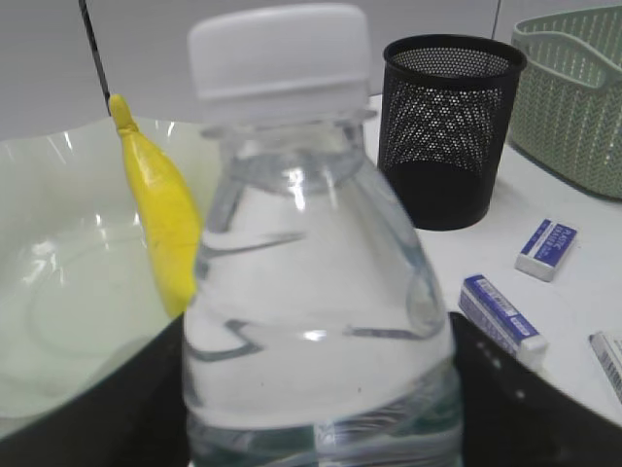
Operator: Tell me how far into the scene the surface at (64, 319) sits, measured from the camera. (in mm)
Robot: 252 mm.
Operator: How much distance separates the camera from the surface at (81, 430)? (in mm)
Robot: 69 mm.
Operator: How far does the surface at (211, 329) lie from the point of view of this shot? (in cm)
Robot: 9.8 cm.
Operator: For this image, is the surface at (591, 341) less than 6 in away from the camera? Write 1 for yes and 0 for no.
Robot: 0
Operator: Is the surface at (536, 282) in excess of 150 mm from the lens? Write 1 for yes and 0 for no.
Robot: 1
